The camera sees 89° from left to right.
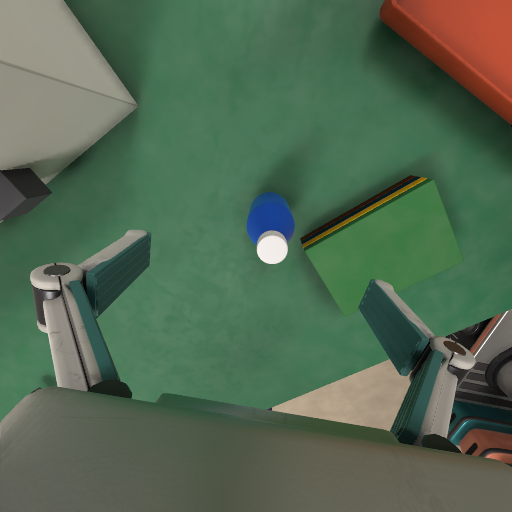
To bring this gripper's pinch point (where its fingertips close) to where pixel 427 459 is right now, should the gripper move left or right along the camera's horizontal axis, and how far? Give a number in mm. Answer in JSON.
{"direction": "right", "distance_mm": 30}

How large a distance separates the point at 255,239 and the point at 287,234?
0.118ft

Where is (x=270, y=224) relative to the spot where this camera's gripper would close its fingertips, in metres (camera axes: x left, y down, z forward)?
(-0.013, -0.044, 0.102)

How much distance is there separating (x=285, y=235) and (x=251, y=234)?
0.141ft

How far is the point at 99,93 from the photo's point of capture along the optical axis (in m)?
0.263

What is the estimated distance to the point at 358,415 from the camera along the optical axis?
1705 mm

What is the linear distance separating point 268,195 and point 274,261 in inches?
5.27

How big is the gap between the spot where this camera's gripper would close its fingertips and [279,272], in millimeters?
265

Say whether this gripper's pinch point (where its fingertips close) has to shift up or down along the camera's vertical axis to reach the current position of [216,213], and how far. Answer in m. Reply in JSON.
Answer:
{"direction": "up", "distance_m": 0.076}

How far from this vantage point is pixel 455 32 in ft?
0.944

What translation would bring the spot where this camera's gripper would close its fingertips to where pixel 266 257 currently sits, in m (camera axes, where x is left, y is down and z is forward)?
(-0.007, -0.009, 0.078)

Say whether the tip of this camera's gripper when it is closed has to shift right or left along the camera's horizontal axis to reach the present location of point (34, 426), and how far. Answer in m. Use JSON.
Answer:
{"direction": "left", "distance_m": 0.037}

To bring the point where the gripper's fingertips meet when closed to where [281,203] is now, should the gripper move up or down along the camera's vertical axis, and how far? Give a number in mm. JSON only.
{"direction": "up", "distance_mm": 75}

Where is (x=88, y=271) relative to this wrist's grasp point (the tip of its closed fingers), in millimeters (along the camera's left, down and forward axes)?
(74, -4, -62)

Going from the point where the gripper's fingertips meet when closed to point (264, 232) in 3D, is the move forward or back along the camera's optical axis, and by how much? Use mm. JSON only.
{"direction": "forward", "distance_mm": 87}

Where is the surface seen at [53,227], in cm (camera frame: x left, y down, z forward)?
(32.5, -4.6, 41.5)

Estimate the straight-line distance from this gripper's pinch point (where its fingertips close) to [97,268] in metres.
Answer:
0.093

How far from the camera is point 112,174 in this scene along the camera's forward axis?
1.246 ft

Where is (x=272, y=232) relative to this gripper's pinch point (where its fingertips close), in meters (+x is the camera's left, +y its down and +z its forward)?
(-0.013, -0.033, 0.077)

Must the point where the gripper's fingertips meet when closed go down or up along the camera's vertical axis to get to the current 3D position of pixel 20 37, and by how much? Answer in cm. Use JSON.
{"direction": "up", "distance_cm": 17.4}
